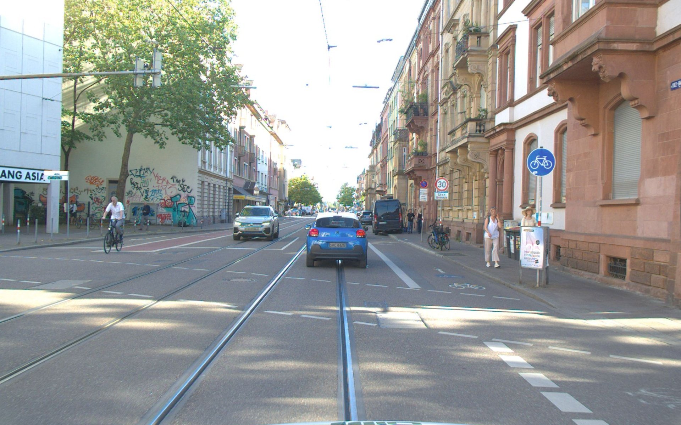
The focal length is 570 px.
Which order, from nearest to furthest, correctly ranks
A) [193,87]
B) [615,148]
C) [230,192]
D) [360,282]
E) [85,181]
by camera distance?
[360,282] → [615,148] → [193,87] → [85,181] → [230,192]

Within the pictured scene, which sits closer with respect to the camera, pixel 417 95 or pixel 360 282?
pixel 360 282

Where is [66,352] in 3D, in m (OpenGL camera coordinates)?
(-2.95, -1.44, -6.03)

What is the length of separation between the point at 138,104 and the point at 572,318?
35413 millimetres

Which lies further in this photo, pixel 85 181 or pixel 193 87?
pixel 85 181

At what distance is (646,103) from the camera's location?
11.5 metres

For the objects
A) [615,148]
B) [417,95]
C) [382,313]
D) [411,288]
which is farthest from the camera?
[417,95]

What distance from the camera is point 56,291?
33.2 ft

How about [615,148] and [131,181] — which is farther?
[131,181]

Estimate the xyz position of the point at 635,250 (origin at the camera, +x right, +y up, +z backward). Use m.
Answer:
(6.09, -0.83, -12.08)

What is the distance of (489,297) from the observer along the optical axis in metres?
11.0

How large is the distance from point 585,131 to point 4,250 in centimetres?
1908

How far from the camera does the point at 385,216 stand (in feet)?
139

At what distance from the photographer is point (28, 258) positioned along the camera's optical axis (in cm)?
1710

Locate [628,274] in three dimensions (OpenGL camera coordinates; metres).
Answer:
(6.12, -1.35, -12.40)

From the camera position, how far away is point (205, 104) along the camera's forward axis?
40280mm

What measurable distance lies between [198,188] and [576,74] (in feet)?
119

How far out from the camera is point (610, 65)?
11.5m

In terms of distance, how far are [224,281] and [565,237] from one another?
9.41 metres

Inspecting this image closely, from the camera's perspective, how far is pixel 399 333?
733 centimetres

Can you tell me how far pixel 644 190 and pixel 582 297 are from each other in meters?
2.77

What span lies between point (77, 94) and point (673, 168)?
44458mm

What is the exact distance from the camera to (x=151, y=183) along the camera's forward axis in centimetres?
4530
